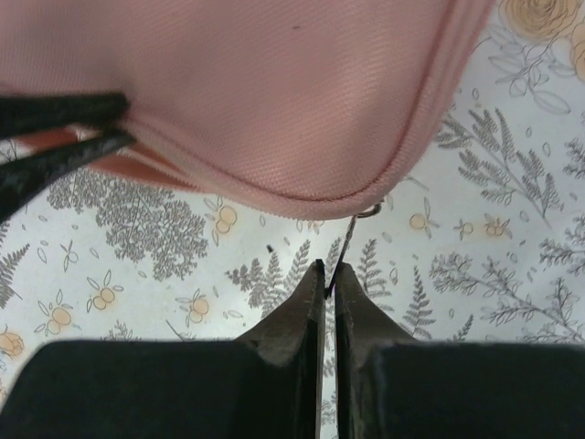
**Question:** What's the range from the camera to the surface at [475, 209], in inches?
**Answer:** 8.2 inches.

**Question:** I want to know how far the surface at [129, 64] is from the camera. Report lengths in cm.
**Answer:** 13.8 centimeters.

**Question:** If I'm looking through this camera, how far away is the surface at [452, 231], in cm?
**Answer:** 21.2 centimeters.

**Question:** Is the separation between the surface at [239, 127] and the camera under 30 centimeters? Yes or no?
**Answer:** Yes.

